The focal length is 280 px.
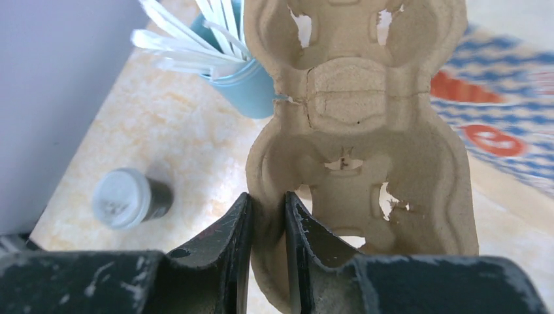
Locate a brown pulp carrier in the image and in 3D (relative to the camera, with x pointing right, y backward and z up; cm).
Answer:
(360, 131), at (3.9, -13.4, 1.3)

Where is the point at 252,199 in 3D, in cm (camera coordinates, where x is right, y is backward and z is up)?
(-1.1, -12.8, -1.9)

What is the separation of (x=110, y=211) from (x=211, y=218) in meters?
0.15

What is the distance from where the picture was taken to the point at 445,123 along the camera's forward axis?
0.13 m

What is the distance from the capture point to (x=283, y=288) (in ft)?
0.43

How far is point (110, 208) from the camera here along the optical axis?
0.40 m

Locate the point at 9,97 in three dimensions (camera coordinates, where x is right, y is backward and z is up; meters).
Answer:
(-0.450, -0.470, 0.104)

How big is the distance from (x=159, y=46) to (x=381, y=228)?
10.95 inches

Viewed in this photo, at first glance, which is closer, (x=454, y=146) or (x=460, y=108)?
(x=454, y=146)

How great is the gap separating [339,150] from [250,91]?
253 mm

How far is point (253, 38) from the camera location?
135 mm

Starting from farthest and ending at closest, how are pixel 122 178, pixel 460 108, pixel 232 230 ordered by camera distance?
pixel 122 178 > pixel 460 108 > pixel 232 230

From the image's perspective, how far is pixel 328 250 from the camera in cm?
7.5

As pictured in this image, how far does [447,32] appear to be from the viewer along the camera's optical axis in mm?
129

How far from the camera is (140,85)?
1.799 feet

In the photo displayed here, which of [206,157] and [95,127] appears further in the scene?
[95,127]

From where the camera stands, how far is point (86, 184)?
1.766 feet
